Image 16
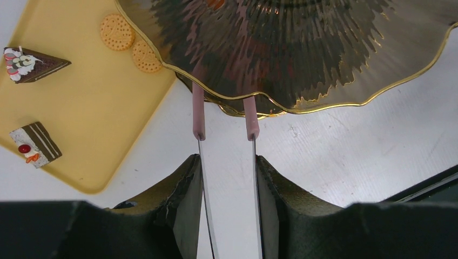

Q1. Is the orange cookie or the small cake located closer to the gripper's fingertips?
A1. orange cookie

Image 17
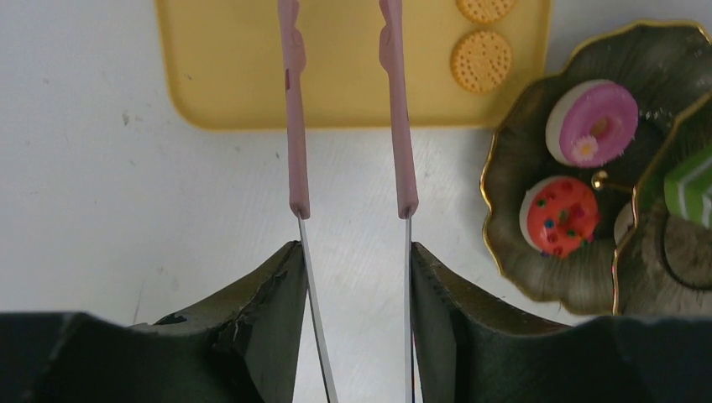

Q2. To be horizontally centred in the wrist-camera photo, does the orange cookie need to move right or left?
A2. left

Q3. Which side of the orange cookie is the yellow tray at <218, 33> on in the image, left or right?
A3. left

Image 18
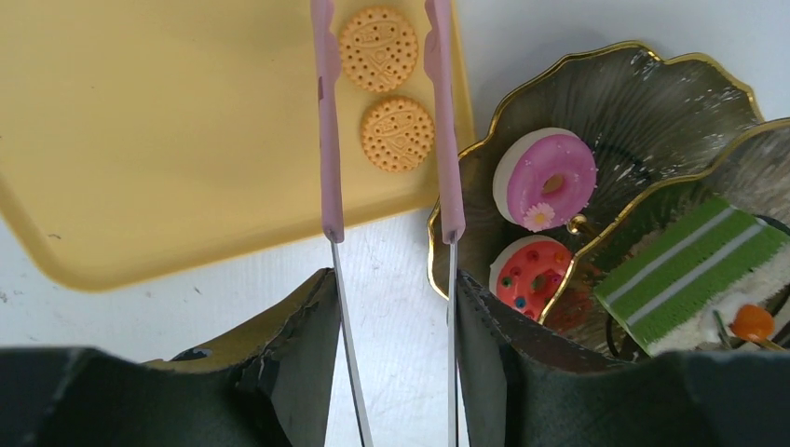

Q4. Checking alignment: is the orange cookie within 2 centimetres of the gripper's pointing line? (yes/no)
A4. No.

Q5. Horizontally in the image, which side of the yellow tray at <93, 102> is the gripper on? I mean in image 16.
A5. right

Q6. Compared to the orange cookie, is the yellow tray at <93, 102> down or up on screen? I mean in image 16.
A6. down

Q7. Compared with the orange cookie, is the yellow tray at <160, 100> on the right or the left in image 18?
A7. left

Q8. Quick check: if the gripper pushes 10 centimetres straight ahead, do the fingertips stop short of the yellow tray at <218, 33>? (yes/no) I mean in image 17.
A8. Yes.

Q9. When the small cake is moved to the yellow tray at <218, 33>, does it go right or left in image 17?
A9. left

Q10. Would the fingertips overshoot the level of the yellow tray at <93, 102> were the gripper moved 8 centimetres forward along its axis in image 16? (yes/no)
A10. No.

